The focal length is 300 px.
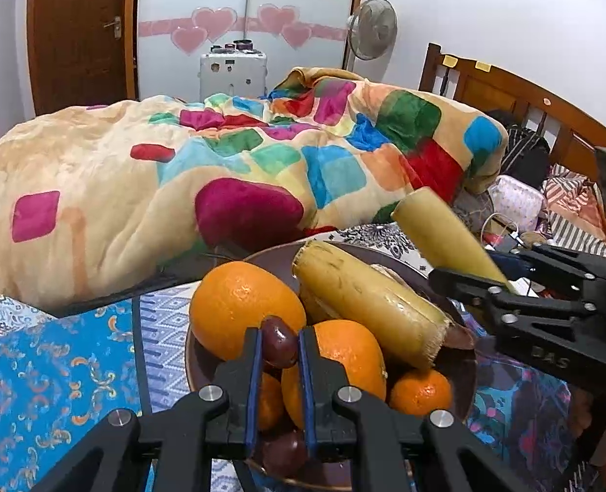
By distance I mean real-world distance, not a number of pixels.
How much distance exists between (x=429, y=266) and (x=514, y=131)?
3.295ft

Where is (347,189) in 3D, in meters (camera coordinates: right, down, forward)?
(0.077, -0.096, 0.504)

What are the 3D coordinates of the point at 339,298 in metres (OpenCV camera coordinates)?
(0.021, 0.030, 0.168)

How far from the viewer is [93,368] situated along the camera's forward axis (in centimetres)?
15.6

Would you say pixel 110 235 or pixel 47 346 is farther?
pixel 110 235

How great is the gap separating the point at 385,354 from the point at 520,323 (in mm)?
76

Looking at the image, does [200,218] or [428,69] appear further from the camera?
[428,69]

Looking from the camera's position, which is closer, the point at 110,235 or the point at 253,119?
the point at 110,235

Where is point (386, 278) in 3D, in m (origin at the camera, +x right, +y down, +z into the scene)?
(0.048, 0.018, 0.167)

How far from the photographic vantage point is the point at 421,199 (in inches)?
7.18

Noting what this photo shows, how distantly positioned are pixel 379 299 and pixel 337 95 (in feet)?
2.505

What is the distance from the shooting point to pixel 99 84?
1.683 m

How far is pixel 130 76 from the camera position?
4.501ft

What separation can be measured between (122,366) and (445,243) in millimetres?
228

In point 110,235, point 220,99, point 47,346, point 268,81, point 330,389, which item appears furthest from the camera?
point 268,81

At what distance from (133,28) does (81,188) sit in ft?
5.187

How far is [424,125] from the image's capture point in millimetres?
585

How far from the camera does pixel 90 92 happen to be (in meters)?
1.686

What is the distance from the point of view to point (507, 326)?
11.0 centimetres

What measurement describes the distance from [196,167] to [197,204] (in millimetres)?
61

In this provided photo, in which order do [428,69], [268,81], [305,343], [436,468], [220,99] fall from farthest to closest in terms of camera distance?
[268,81] > [428,69] > [220,99] > [305,343] > [436,468]

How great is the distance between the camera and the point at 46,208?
0.318m

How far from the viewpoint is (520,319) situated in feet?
0.367
